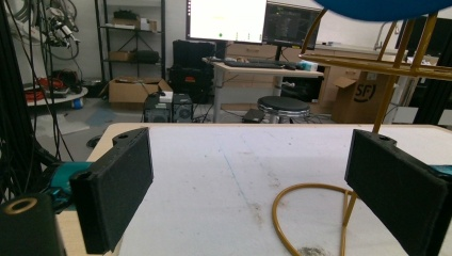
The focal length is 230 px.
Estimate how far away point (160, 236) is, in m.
0.223
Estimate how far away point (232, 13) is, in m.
1.733
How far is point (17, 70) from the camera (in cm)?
92.6
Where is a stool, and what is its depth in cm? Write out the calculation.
Pixel: (281, 107)
Endpoints: (259, 109), (309, 109)
Apparent size = 309 - 259 = 50 px
Actual size ~ 29.0 cm
Depth = focal length * actual size / apparent size = 230 * 29.0 / 50 = 133.4 cm
